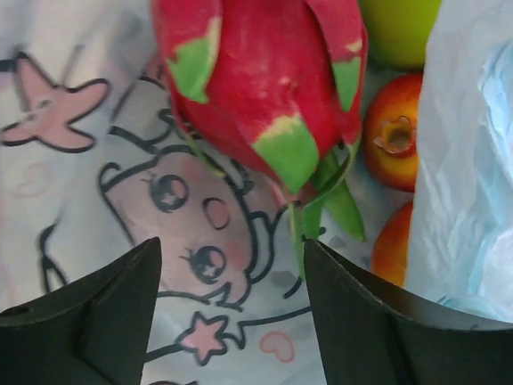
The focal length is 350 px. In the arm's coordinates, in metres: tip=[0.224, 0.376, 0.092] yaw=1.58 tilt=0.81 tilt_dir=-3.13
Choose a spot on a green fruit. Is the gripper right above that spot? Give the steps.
Green fruit: at (399, 12)
Spot straight below the gripper: (233, 226)
Offset right in the picture ≈ 0.085 m
Offset up in the picture ≈ 0.113 m
Picture right, in the arm's axes = (cos(yaw), sin(yaw)) = (cos(1.58), sin(1.58)) = (-0.009, 1.000)
Picture up, in the arm's axes = (-sin(yaw), cos(yaw)) = (-1.000, -0.009)
Move = offset right · picture right + offset up · picture up = 0.085 · (-0.009, 1.000) + 0.113 · (-1.000, -0.009) = (-0.114, 0.084) m
New position = tip + move = (0.224, 0.376) + (-0.114, 0.084) = (0.110, 0.460) m
Distance to move = √((-0.114)² + 0.084²) = 0.142 m
Lined up (within 0.02 m)? 0.142 ≥ 0.02, so no
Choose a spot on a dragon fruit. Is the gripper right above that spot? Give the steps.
Dragon fruit: at (264, 61)
Spot straight below the gripper: (233, 226)
Offset right in the picture ≈ 0.013 m
Offset up in the picture ≈ 0.071 m
Picture right, in the arm's axes = (cos(yaw), sin(yaw)) = (cos(1.58), sin(1.58)) = (-0.009, 1.000)
Picture up, in the arm's axes = (-sin(yaw), cos(yaw)) = (-1.000, -0.009)
Move = offset right · picture right + offset up · picture up = 0.013 · (-0.009, 1.000) + 0.071 · (-1.000, -0.009) = (-0.071, 0.012) m
New position = tip + move = (0.224, 0.376) + (-0.071, 0.012) = (0.153, 0.388) m
Distance to move = √((-0.071)² + 0.012²) = 0.072 m
Lined up (within 0.02 m)? 0.072 ≥ 0.02, so no
